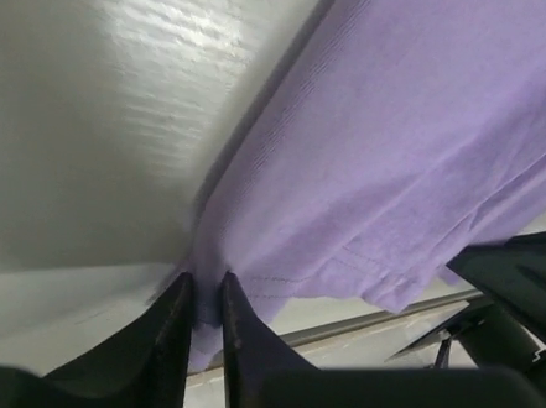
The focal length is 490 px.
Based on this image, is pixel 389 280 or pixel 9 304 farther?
pixel 389 280

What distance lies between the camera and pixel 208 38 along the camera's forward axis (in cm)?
9.2

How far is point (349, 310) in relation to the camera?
302 millimetres

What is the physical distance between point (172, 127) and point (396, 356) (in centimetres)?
45.0

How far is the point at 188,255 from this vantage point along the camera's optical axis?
0.506ft

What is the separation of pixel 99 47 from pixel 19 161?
0.03 metres

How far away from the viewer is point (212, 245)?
0.15 m

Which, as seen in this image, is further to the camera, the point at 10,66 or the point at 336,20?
the point at 336,20

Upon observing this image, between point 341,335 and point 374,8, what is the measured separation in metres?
0.24

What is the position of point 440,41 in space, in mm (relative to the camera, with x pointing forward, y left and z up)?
(129, -42, 41)

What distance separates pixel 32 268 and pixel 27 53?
0.208 feet

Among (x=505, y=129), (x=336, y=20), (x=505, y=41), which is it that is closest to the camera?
(x=336, y=20)

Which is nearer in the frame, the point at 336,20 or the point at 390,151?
the point at 336,20

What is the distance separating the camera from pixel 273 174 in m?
0.14

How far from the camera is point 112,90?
0.294 ft

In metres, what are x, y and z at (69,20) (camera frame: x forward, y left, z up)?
(0.075, 0.032, 0.029)

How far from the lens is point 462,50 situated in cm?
13.7

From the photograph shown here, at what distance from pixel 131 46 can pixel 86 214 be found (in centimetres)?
4.6

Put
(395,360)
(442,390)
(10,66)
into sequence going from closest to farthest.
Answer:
(442,390), (10,66), (395,360)

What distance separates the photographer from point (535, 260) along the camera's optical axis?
0.27 m

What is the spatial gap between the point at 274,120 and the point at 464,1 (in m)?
0.05

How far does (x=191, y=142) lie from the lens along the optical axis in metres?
0.11

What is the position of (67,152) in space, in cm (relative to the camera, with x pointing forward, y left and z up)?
(9.5, 4.2, 1.0)
